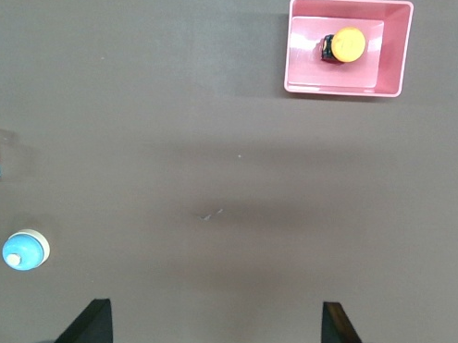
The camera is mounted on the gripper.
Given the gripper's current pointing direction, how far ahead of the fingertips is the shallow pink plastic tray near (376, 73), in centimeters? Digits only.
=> 35.4
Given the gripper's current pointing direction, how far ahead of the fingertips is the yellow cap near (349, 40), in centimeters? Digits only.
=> 27.3
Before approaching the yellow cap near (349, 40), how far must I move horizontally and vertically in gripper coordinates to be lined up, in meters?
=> 0.136 to the right, 0.193 up
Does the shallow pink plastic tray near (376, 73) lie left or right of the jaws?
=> right
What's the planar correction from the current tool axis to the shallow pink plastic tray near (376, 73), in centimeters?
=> 19.9 to the right, 17.0 up
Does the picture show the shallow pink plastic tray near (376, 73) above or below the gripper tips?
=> above
